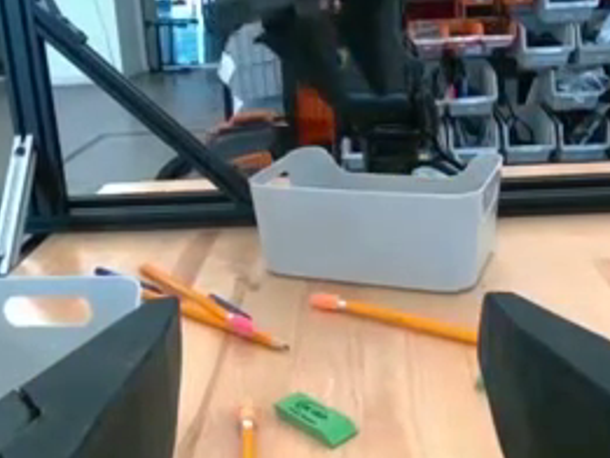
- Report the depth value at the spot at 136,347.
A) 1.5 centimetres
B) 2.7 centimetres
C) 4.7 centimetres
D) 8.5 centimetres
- D) 8.5 centimetres
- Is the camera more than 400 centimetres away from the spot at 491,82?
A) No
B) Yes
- A) No
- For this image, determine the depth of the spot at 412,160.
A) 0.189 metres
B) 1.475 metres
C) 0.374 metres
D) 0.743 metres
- D) 0.743 metres
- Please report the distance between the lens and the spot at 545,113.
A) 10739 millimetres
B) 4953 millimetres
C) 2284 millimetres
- C) 2284 millimetres
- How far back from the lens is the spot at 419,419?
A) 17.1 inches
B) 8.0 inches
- A) 17.1 inches
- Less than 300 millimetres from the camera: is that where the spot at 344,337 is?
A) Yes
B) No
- B) No
